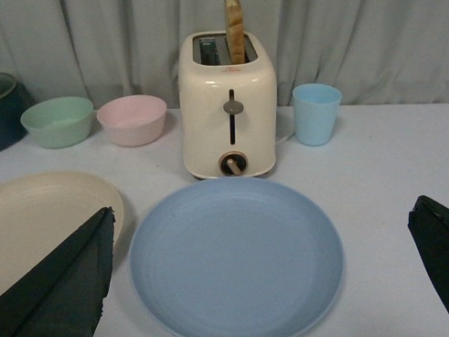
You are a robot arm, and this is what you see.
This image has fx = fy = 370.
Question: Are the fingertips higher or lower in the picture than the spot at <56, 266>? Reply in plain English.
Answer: The fingertips are higher in the picture.

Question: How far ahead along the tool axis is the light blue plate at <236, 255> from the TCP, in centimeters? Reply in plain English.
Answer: The forward distance from the fingertips along the gripper's axis to the light blue plate at <236, 255> is 19.9 centimeters.

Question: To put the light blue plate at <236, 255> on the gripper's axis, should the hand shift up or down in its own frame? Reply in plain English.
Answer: In gripper coordinates, the vertical direction toward the light blue plate at <236, 255> is down.

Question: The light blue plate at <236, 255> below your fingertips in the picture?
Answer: Yes.

